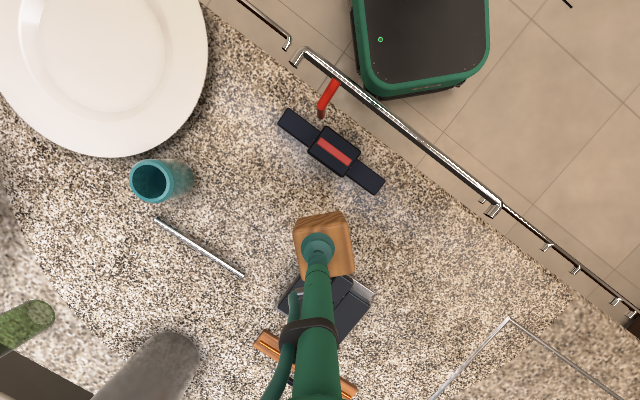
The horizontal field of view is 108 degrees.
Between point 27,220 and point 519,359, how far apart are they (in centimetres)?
84.6

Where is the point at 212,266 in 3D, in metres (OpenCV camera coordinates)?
(-0.175, 0.108, 0.380)

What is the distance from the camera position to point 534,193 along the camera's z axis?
4.178 ft

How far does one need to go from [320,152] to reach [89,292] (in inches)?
17.55

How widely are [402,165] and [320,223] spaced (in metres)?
0.192

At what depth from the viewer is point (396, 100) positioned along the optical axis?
3.910ft

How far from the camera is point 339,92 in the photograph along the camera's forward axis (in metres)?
1.185

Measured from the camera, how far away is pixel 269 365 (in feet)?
1.347

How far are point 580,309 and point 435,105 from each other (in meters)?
1.054

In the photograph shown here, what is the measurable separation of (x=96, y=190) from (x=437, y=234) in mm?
535

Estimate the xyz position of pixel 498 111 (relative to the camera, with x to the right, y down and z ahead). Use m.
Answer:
(0.918, -0.455, 1.203)

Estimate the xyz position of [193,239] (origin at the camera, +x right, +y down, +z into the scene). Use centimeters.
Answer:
(-19.8, 6.2, 36.6)

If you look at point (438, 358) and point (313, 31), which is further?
point (313, 31)

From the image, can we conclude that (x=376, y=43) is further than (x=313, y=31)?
No

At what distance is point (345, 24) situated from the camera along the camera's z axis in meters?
1.134

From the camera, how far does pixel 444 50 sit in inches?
36.00

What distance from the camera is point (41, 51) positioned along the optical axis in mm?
321

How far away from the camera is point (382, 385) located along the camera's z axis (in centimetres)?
41.8

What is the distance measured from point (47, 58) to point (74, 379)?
52.4 centimetres

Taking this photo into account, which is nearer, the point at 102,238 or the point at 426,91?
the point at 102,238

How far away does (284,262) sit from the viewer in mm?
379

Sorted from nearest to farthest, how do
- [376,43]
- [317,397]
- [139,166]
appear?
1. [317,397]
2. [139,166]
3. [376,43]

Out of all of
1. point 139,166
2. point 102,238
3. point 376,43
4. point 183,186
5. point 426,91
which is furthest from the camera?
point 426,91
